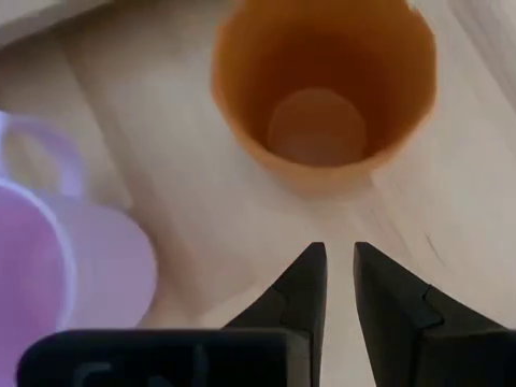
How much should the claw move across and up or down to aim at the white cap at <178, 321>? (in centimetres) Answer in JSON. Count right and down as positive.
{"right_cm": null, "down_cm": null}

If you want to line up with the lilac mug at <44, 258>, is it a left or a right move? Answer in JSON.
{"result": "left"}

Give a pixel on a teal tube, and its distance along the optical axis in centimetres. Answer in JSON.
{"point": null, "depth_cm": null}

